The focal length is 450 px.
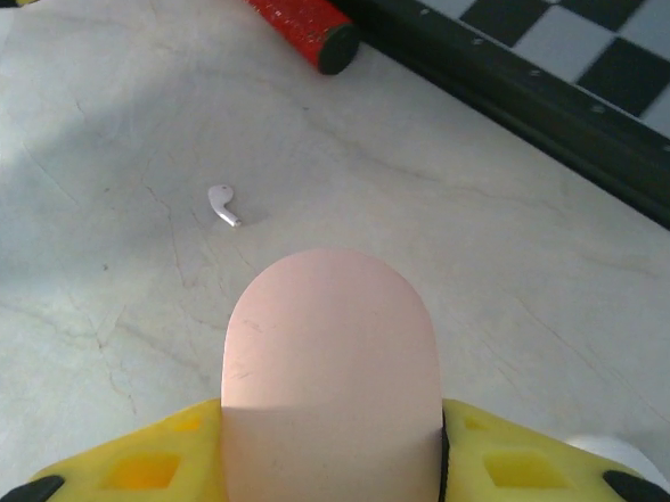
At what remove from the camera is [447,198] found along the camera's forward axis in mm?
284

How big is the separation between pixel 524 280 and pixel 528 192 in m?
0.056

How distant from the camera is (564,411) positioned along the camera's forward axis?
0.235 metres

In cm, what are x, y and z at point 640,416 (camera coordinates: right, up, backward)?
(15.7, -8.5, -23.0)

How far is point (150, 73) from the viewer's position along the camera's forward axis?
0.355 metres

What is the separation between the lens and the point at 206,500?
0.064 m

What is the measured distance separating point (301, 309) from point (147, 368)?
0.231m

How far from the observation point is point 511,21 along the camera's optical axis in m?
0.270

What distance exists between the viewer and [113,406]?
0.891ft

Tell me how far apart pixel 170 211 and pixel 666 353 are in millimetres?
310

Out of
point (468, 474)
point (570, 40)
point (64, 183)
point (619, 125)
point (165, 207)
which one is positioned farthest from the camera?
point (64, 183)

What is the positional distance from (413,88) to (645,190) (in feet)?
0.510

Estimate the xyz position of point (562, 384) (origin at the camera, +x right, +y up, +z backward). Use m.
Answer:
(0.122, -0.071, -0.240)

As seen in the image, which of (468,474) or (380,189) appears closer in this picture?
(468,474)

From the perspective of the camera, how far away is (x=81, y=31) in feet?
1.256

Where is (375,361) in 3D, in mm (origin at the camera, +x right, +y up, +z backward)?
(7, -20, -80)

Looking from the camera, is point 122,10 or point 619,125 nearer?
point 619,125

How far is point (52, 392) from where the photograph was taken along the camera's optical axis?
0.281m

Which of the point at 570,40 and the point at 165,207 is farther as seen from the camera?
the point at 165,207

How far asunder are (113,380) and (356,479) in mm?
251

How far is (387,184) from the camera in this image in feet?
0.960

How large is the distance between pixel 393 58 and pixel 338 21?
5.0 cm

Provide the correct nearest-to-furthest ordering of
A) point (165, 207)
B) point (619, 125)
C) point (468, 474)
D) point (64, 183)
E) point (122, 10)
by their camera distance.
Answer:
point (468, 474), point (619, 125), point (165, 207), point (64, 183), point (122, 10)
